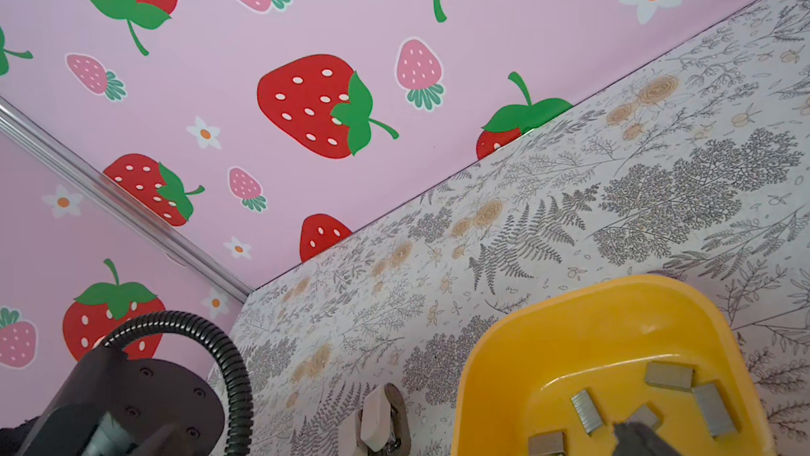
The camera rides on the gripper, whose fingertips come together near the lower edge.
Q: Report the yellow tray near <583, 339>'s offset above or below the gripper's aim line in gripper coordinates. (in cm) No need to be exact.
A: Down by 13 centimetres
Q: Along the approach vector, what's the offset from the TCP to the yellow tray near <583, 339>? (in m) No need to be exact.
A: 0.17 metres
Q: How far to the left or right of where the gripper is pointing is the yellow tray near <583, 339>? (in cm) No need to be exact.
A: Right by 13 centimetres
